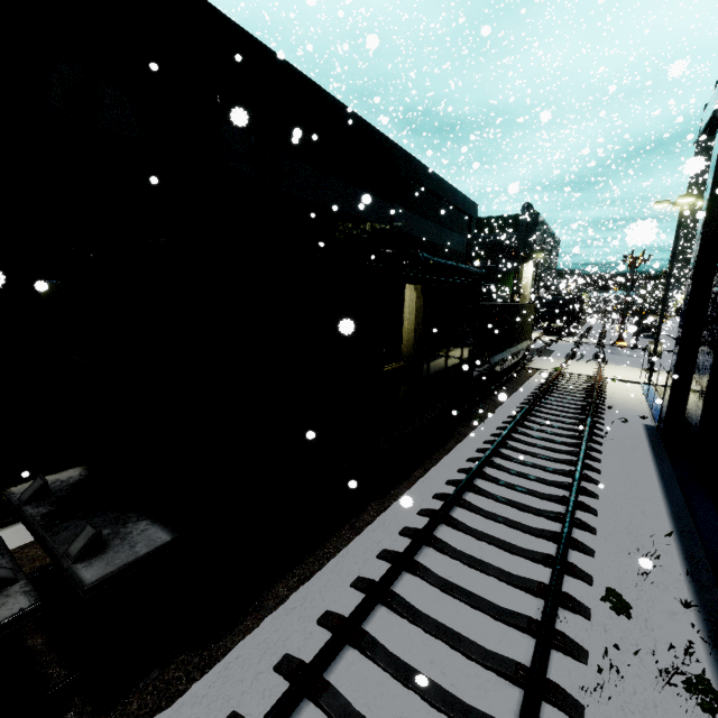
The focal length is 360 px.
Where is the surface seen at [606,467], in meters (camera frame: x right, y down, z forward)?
(6.78, 2.97, 9.84)

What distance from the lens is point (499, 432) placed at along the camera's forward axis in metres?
11.6

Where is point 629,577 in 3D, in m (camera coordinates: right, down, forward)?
(4.51, 3.63, 5.97)

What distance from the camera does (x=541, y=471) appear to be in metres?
9.39

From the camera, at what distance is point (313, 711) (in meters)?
3.79

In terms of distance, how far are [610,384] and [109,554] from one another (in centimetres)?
2337

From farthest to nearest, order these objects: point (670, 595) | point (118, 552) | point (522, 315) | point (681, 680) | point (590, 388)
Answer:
point (522, 315) > point (590, 388) > point (670, 595) > point (681, 680) > point (118, 552)

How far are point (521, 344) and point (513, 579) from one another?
18.4m

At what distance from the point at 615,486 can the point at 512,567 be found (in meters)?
4.79

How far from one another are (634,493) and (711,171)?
10.4 meters

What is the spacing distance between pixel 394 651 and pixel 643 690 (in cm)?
292

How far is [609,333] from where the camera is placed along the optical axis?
52031 millimetres

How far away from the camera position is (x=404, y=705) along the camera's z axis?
12.8ft

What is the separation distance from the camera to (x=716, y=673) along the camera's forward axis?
4500 mm

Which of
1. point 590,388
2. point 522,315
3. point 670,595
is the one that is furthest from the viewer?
point 522,315

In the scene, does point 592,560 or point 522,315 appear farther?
point 522,315

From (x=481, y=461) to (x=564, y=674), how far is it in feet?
16.6

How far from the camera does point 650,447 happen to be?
1159 centimetres

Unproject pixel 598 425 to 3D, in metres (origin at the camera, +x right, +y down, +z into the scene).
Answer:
(8.68, 2.42, 13.02)

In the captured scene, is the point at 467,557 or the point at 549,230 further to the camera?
the point at 549,230

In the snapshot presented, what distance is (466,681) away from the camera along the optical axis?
165 inches

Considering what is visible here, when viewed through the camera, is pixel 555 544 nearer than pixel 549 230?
Yes

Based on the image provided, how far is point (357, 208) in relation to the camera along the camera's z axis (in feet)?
47.7
